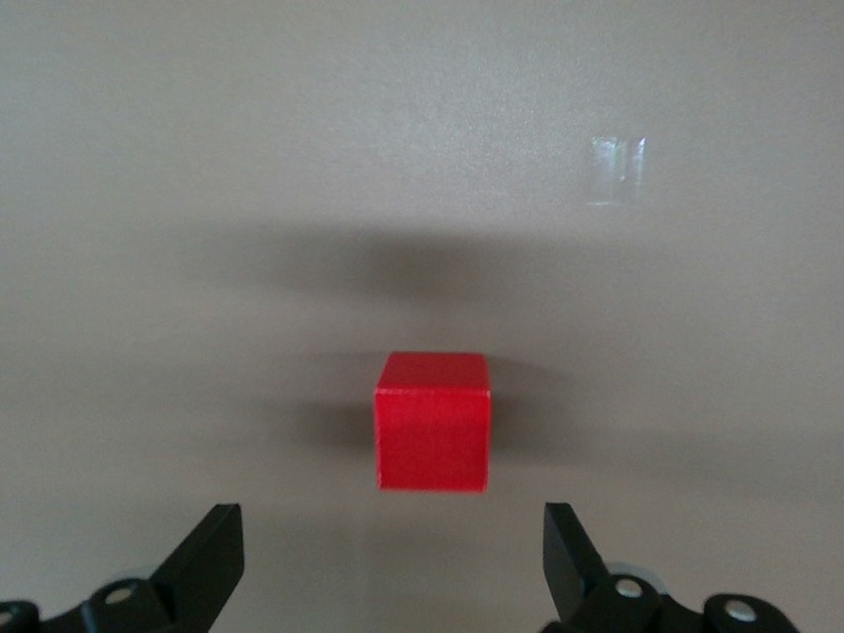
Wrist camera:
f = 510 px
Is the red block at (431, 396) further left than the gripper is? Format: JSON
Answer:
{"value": false}
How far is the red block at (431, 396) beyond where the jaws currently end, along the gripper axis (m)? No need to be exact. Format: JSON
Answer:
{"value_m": 0.05}
